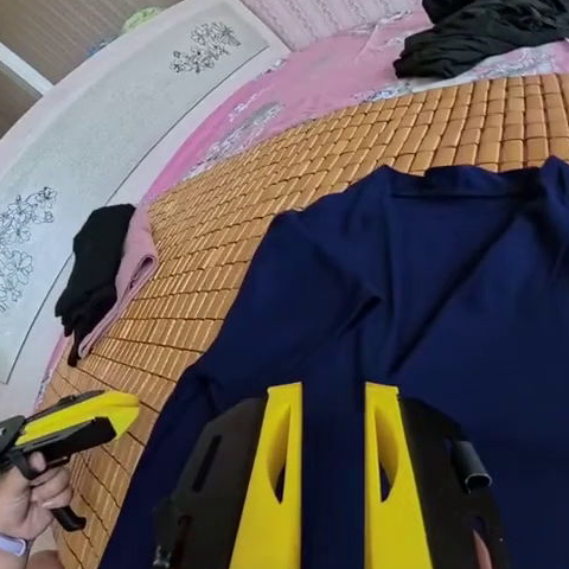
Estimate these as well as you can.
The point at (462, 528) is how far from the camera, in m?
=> 0.051 m
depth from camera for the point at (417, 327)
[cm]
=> 18.5 cm
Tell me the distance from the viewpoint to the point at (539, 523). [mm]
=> 86 mm
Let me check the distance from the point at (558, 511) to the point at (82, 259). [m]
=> 0.749 m
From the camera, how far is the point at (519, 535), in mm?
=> 88 mm
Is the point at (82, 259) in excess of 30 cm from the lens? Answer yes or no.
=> Yes
